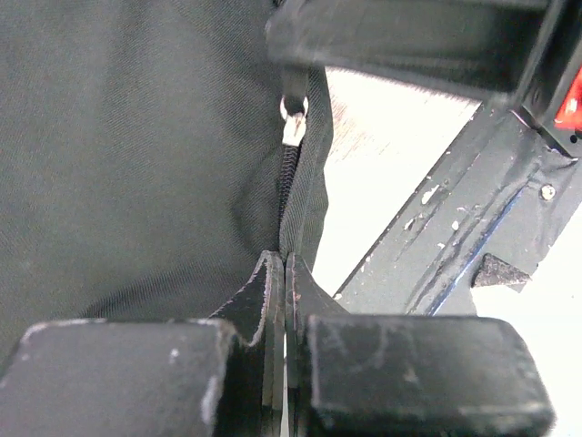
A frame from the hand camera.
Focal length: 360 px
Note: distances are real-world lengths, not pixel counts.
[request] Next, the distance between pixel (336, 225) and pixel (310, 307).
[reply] 14.0 centimeters
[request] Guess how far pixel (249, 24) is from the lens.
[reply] 19.3 centimeters
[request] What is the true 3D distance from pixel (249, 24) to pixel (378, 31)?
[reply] 11.5 centimeters
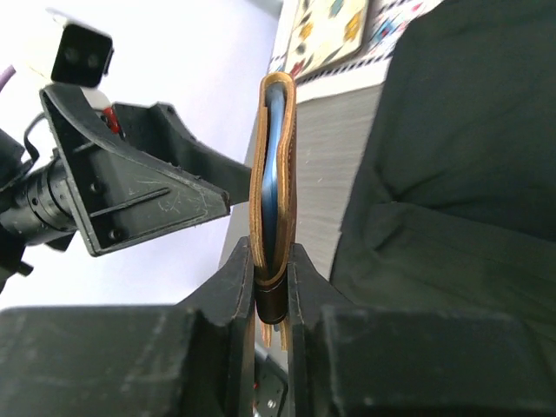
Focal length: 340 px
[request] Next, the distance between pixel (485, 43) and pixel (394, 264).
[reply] 17.5 centimeters
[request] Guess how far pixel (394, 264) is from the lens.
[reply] 26.5 centimeters
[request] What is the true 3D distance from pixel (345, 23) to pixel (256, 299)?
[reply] 54.6 centimeters
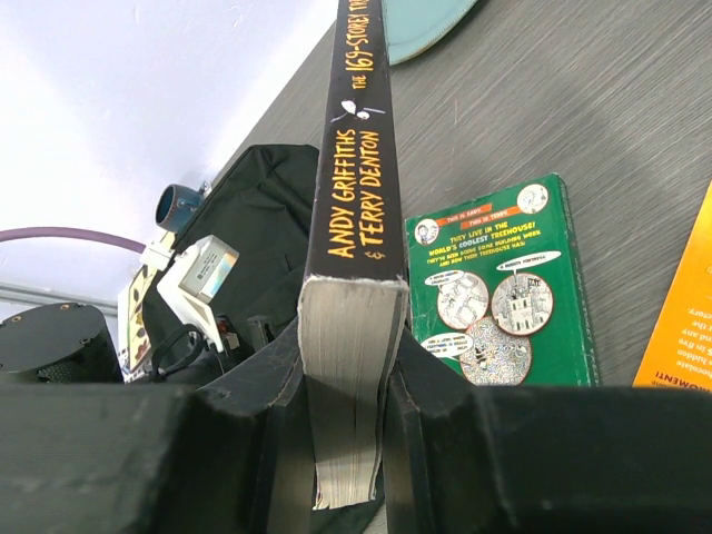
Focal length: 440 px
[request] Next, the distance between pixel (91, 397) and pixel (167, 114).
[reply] 77.7 centimeters
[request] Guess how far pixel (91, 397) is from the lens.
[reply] 3.4 centimeters
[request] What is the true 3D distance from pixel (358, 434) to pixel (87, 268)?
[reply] 101.7 centimeters
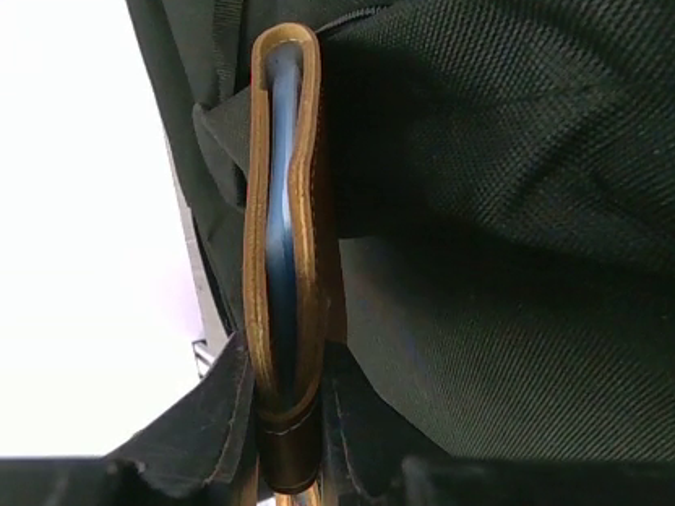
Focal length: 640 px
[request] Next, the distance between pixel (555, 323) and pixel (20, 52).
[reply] 72.6 centimeters
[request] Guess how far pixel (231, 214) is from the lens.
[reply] 25.9 centimeters
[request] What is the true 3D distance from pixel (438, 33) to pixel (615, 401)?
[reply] 8.1 centimeters
